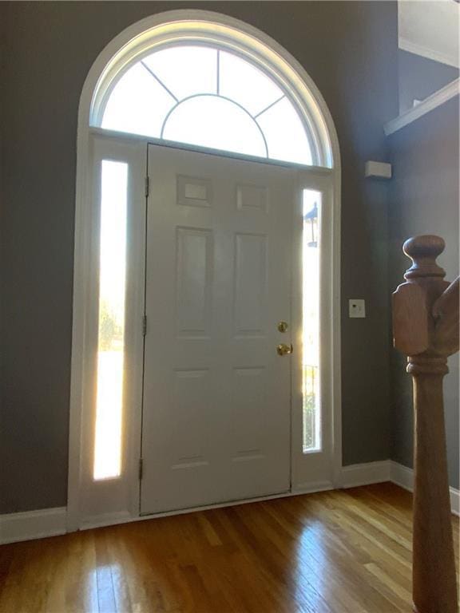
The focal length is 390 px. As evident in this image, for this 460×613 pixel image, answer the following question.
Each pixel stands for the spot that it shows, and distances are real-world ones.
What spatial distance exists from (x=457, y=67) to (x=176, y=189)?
3.02 m

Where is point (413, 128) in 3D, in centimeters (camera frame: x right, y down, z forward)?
(121, -118, 260)

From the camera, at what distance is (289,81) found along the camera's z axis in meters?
2.58

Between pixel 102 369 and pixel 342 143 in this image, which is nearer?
pixel 102 369

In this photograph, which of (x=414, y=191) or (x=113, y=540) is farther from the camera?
(x=414, y=191)

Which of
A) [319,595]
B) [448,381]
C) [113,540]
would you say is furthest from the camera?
[448,381]

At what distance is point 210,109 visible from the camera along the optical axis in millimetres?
2406

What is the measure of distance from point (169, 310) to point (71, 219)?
702mm

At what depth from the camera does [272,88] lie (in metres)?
2.57

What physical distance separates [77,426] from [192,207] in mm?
1335

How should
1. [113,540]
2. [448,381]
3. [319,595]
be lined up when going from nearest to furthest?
[319,595]
[113,540]
[448,381]

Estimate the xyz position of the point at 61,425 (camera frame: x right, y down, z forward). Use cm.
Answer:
(-85, 60, 199)

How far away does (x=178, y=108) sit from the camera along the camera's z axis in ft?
7.66

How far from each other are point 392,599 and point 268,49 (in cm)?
292

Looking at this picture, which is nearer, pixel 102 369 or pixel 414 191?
pixel 102 369

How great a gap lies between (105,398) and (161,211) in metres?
1.07

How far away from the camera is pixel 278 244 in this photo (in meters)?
2.45

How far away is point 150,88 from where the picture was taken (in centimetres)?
231

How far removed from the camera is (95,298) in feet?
6.82

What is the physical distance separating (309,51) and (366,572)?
2.95 m

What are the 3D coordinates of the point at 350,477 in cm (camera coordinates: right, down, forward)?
(78, 112, 257)

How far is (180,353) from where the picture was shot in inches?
87.6

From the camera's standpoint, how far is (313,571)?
1650 millimetres
